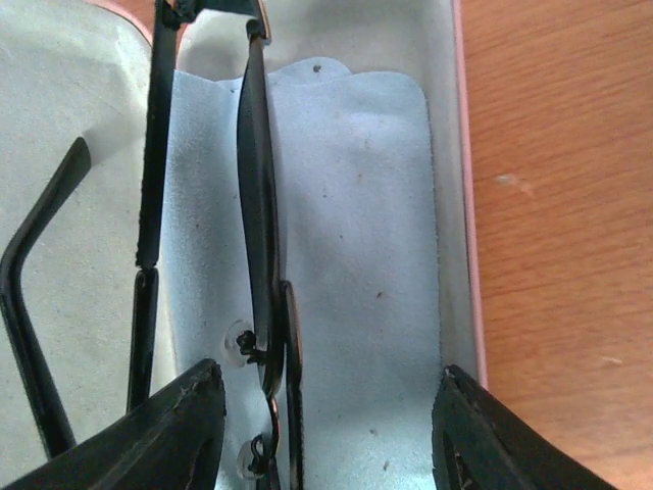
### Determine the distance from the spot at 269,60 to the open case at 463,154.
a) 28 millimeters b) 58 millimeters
b

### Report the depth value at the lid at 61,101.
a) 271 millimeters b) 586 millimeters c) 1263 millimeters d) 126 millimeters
d

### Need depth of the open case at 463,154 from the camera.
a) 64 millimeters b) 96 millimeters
b

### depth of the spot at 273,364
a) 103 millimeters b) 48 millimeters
a

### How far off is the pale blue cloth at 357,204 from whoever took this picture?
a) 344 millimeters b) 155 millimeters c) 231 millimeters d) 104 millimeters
d

